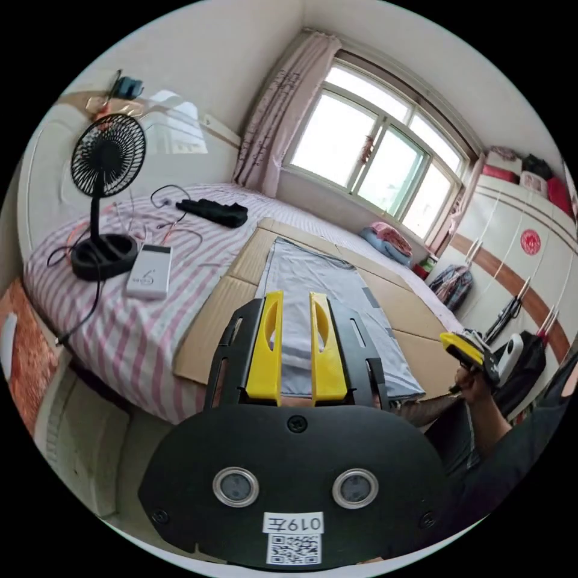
Prompt: Say whether the surface at (316, 158) sits closer to the lens than the surface at (275, 162) does. Yes or no?
Response: no

Prompt: In terms of depth, which comes first from the camera: the surface at (271, 213) or the surface at (402, 394)? Answer in a sentence.
Response: That's the surface at (402, 394).

Prompt: How far away does the surface at (227, 148) sit from the point where this was shot? Answer in a sentence.
Response: The depth is 1.20m.

